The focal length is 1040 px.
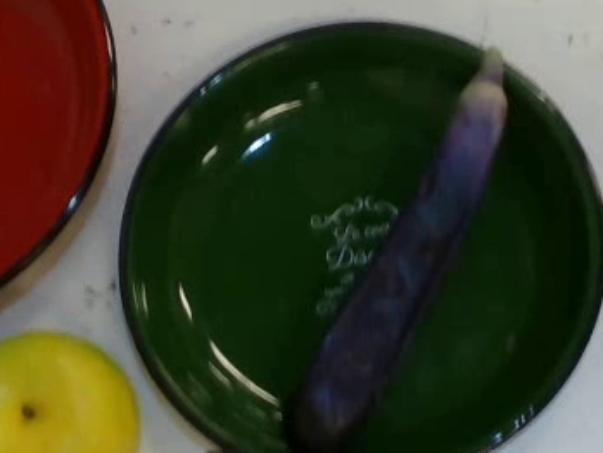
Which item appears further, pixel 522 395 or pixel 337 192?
pixel 337 192

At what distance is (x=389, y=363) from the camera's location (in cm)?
46.1

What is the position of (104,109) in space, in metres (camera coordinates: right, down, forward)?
(-0.096, -0.057, 0.513)

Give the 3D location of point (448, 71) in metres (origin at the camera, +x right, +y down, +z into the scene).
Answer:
(0.072, -0.075, 0.521)

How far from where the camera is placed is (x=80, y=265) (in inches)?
20.74

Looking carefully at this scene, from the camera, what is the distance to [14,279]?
0.527 metres

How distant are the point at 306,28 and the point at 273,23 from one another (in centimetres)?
4.0

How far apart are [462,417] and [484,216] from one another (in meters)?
0.100

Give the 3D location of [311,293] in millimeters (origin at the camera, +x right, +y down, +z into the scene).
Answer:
(5, 33, 510)

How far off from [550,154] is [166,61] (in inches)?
8.09

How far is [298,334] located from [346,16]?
17.4cm

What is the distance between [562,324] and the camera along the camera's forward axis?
47.5 cm

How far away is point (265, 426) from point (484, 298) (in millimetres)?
121

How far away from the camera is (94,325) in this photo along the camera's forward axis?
0.516 meters

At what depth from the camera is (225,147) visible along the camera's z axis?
533 millimetres

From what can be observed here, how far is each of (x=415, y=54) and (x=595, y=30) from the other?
9.6 centimetres

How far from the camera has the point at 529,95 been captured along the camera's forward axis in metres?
0.500

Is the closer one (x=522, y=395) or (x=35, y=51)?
(x=522, y=395)

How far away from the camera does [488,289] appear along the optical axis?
50.1cm

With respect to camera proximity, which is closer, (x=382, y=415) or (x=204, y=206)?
(x=382, y=415)

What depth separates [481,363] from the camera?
48.9 cm
